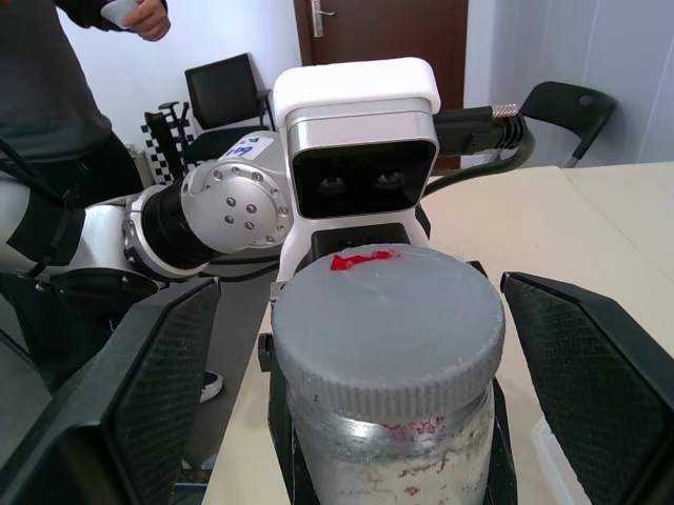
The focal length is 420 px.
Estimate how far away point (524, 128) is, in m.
0.14
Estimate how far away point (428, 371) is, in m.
0.06
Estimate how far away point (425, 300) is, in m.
0.08
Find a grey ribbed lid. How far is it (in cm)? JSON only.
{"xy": [384, 341], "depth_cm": 7.0}
